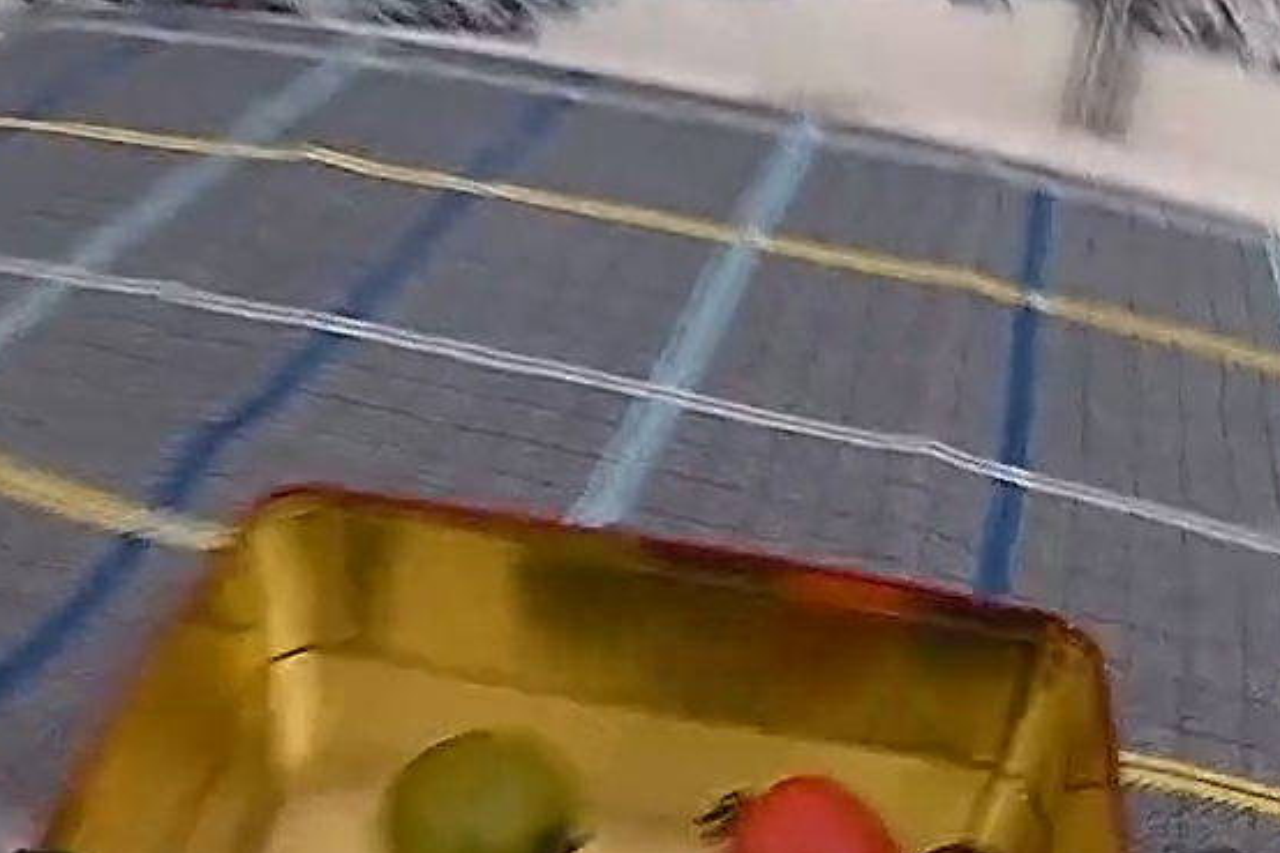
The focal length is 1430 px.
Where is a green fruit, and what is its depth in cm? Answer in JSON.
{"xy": [479, 810], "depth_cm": 24.8}
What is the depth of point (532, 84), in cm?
61.0
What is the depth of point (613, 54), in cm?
76.3
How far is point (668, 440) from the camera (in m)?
0.40
